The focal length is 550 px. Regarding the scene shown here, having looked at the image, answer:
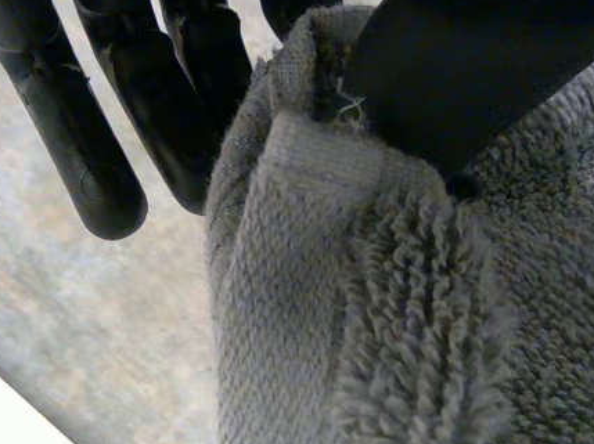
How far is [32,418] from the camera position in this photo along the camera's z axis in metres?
0.611

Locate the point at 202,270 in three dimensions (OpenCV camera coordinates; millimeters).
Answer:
(-111, 57, 634)

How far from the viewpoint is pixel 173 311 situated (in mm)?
634

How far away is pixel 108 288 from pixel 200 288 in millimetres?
105

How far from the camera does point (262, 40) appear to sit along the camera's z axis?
2.030 ft

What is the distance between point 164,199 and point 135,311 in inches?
5.37

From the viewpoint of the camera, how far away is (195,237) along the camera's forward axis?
630 mm

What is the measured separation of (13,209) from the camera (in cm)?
59.2

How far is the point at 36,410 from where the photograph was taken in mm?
620

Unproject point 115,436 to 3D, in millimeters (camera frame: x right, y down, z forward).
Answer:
(-218, 258, 639)

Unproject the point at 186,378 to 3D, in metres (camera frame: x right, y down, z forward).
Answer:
(-0.133, 0.188, 0.645)

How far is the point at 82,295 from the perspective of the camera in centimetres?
61.6

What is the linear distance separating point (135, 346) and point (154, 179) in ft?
0.653

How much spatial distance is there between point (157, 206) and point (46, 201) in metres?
0.124

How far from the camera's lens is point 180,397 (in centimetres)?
64.7

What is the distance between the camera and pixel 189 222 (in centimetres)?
62.6
